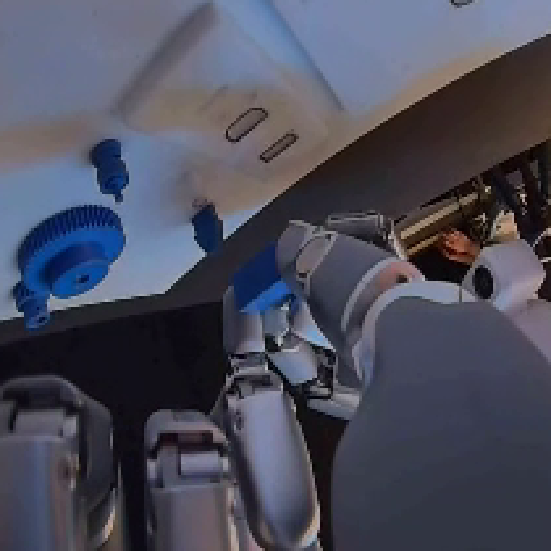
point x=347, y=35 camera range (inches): 5.7
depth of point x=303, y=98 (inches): 7.1
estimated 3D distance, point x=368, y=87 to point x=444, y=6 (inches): 2.2
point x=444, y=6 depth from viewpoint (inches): 5.6
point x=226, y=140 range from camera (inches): 7.1
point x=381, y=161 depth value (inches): 13.2
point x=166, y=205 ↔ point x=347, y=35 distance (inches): 5.3
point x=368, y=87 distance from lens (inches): 7.4
